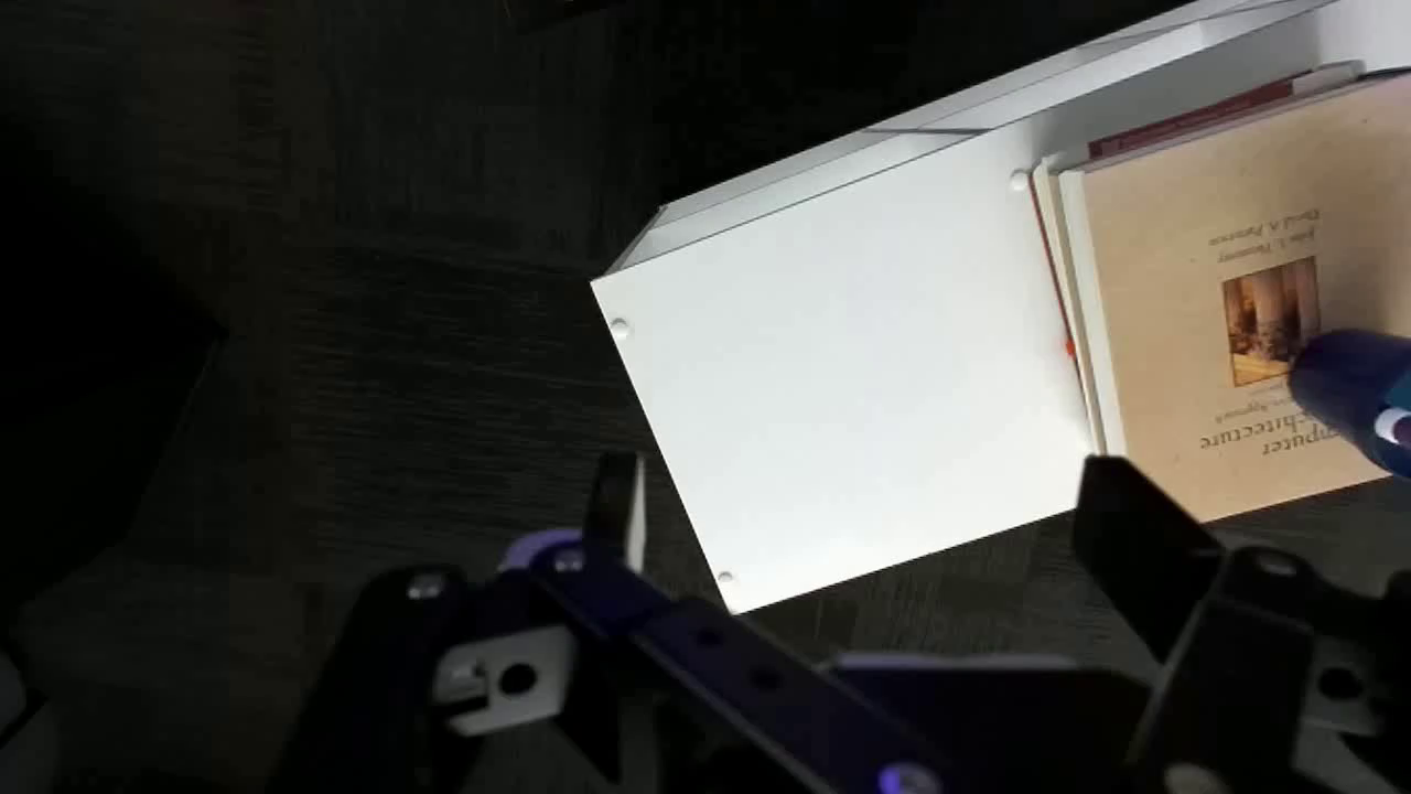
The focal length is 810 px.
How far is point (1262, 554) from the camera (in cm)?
11.8
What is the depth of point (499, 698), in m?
0.113
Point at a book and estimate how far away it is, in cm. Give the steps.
Position in the image: (1227, 233)
Opposite edges: (1218, 120), (1308, 495)
Size in pixels = sqrt((1308 - 1218)^2 + (495 - 120)^2) = 386 px
Physical size: about 24.4 cm
Distance = focal length * physical size / size in pixels = 810 * 24.4 / 386 = 51.2 cm
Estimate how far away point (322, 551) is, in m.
1.386
